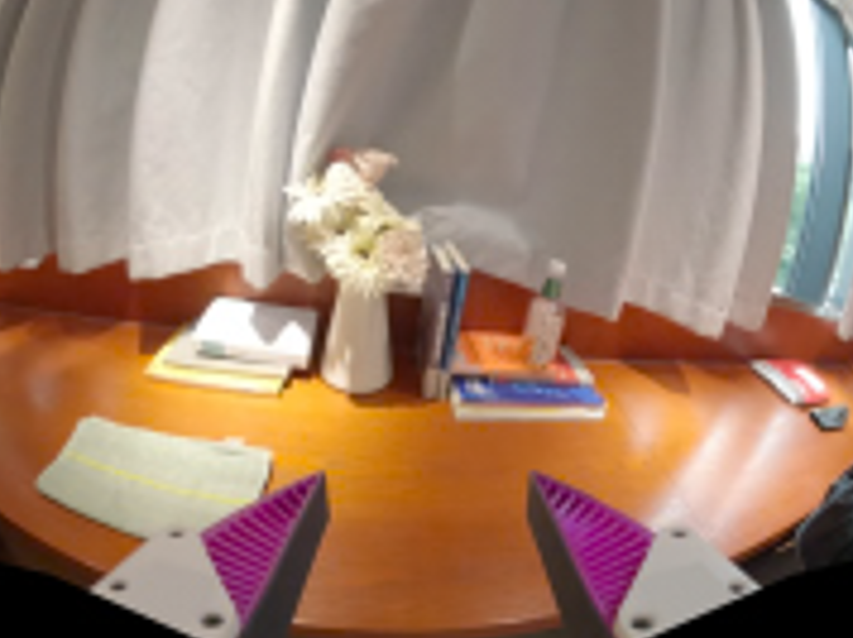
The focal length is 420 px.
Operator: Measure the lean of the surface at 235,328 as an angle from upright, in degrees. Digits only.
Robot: 82
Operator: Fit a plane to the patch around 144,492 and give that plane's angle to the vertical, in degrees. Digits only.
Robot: 88
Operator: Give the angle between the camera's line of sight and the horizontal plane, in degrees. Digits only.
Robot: 26
